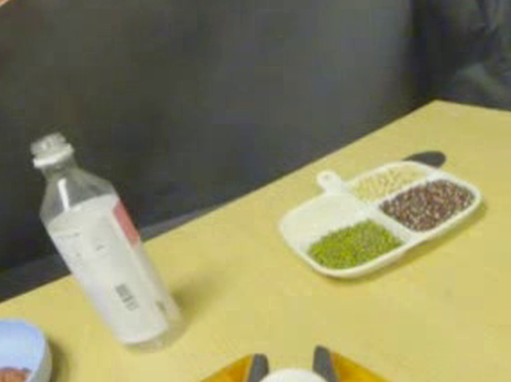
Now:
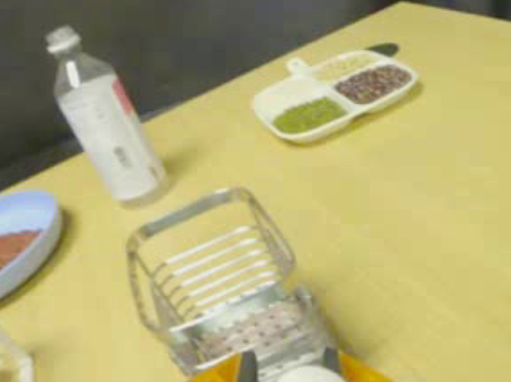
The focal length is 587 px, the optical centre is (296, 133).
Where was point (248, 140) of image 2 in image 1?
[279, 273]
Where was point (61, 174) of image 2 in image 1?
[53, 301]
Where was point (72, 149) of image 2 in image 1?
[64, 271]
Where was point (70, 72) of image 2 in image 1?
[61, 191]
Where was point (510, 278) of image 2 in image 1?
out of view
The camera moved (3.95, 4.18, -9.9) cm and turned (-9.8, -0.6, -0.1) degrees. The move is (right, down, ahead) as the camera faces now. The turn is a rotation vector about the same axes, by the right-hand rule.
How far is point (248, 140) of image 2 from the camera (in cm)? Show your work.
Match in image 1: (279, 273)
Lens distortion: too large to triangulate
Depth: about 61.4 cm
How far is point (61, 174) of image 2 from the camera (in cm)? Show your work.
Match in image 1: (53, 301)
Lens distortion: too large to triangulate
Depth: about 69.2 cm
